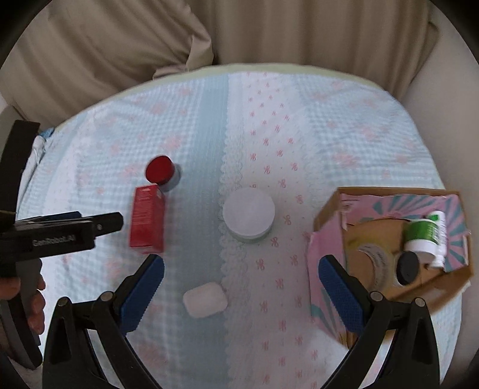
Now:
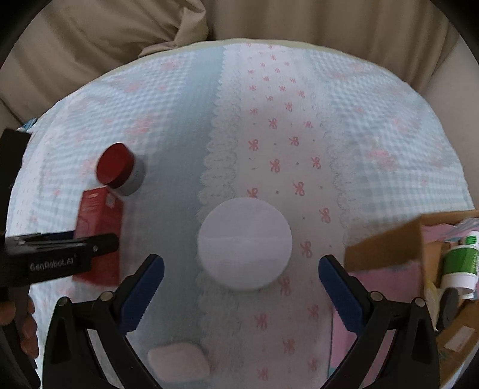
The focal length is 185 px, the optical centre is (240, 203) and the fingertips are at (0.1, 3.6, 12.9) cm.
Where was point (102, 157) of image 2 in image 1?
[149, 165]
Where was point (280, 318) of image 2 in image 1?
[272, 263]
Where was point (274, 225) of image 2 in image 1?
[266, 206]
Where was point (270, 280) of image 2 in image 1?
[265, 238]
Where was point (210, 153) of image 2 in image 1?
[225, 162]
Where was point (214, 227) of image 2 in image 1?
[231, 205]
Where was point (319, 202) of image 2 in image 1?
[295, 191]
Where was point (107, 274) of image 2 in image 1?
[157, 242]
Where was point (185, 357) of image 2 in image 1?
[210, 296]
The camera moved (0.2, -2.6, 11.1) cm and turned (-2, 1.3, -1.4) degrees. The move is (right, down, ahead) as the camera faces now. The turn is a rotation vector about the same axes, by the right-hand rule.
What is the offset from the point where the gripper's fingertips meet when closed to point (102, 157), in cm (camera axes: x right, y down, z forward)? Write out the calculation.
Same point in image 1: (149, 165)
Lens distortion: too large to triangulate
Depth by eye ≈ 16.7 cm
Right of the camera ≈ -16.2 cm
Down from the camera ≈ -5.5 cm
Offset = (right, down, depth) − fingertips = (-16.2, -5.5, 16.7) − (0.1, 3.6, 12.9) = (-16.3, -9.1, 3.8) cm
Between the fingers? no
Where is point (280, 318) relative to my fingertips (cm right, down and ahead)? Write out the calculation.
Same point in image 1: (272, 263)
Lens distortion: too large to triangulate
Depth by eye ≈ 13.7 cm
Right of the camera ≈ 3.5 cm
Down from the camera ≈ 10.1 cm
Offset = (right, down, depth) − fingertips = (3.5, 10.1, 13.7) − (0.1, 3.6, 12.9) = (3.4, 6.5, 0.8) cm
Between the fingers? no
